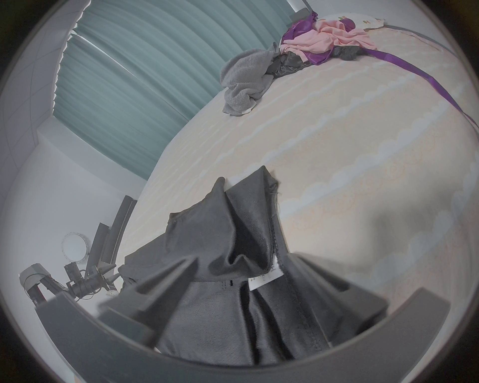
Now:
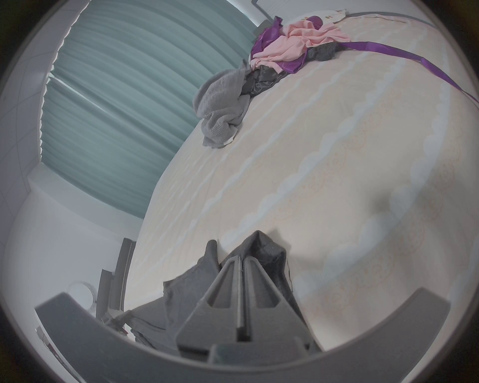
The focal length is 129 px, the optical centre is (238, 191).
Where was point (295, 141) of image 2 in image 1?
[301, 116]
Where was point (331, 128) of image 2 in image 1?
[329, 111]
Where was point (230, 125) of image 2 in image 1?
[250, 98]
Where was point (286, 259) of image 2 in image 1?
[277, 189]
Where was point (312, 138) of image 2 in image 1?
[314, 116]
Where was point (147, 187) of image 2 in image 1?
[156, 149]
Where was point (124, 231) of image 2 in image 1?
[127, 189]
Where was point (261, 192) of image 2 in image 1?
[266, 148]
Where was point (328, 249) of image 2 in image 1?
[306, 185]
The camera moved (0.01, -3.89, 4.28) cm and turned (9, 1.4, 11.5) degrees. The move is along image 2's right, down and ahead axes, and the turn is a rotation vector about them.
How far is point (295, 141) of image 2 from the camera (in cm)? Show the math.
In image 1: (301, 116)
Lens distortion: too large to triangulate
Estimated depth ≈ 13.5 cm
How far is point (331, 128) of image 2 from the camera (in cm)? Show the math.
In image 1: (329, 111)
Lens distortion: too large to triangulate
Estimated depth ≈ 10.6 cm
